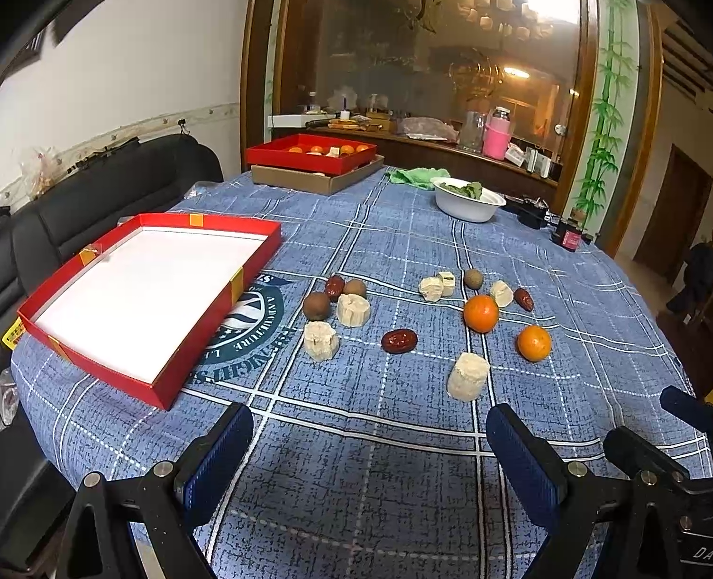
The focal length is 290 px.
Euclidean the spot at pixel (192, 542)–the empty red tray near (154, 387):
0.145 m.
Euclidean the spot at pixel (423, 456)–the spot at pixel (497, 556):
0.082 m.
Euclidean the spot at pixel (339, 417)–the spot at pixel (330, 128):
1.142 m.
